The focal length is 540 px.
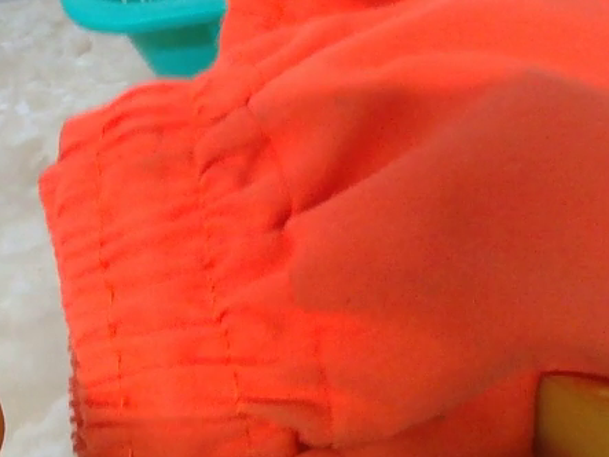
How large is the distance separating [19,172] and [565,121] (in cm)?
27.3

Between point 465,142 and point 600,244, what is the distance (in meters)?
0.025

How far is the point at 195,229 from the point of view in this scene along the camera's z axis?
0.091m

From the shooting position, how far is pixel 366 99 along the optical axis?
91mm

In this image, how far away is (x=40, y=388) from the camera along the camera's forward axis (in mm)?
201

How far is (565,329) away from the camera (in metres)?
0.086

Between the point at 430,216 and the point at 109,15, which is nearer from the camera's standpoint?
the point at 430,216

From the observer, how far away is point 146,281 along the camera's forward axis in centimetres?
8.8

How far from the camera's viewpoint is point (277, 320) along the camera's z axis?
85 millimetres

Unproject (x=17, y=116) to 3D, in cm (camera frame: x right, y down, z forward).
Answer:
(-17.2, -6.7, 30.8)

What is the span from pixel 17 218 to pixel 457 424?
9.44 inches

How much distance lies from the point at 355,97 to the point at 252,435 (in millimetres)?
56

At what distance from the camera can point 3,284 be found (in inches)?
9.14

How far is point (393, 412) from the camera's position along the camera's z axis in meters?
0.082

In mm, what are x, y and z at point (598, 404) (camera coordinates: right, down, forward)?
(43, 26, 83)

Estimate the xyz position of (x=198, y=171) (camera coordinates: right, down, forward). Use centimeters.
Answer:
(-1.9, -1.0, 9.6)

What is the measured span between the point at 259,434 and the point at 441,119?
5.7cm

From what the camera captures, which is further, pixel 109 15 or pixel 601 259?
pixel 109 15

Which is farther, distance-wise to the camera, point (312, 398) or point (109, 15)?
point (109, 15)

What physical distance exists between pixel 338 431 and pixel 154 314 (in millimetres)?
33

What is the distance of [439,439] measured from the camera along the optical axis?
0.086 metres
